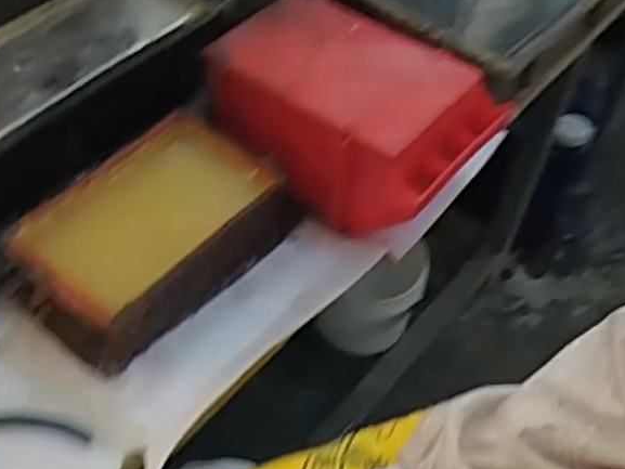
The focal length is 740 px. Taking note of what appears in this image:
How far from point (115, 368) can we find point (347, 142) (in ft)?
0.814

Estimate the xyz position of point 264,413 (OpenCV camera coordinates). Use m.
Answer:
(-0.081, 0.302, 1.257)

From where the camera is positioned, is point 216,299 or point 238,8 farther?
point 238,8

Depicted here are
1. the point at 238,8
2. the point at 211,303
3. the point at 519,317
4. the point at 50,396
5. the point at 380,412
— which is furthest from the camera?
the point at 519,317

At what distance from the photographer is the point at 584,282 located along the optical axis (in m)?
1.629

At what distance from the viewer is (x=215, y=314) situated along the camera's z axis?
23.69 inches

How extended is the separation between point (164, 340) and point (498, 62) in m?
0.410

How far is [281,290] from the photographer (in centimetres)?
61.7

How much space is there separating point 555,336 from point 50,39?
1174mm

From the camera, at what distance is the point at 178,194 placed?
635mm

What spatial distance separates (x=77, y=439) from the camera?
0.528 m

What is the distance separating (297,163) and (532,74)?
0.296m

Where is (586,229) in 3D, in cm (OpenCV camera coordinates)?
(62.6, -1.2, 172.5)

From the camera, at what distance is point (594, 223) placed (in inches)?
68.15

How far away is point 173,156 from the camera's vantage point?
0.638m

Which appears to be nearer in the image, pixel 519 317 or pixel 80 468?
pixel 80 468

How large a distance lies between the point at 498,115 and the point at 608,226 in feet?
4.011

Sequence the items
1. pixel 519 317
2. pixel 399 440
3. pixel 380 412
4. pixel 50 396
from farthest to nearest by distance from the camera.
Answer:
pixel 519 317, pixel 380 412, pixel 50 396, pixel 399 440

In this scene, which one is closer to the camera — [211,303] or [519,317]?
[211,303]

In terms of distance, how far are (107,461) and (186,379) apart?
81 millimetres

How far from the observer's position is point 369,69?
2.039 feet

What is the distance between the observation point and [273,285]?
0.623 meters

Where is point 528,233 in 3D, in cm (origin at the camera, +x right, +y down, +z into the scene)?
(48.0, -0.2, 167.7)
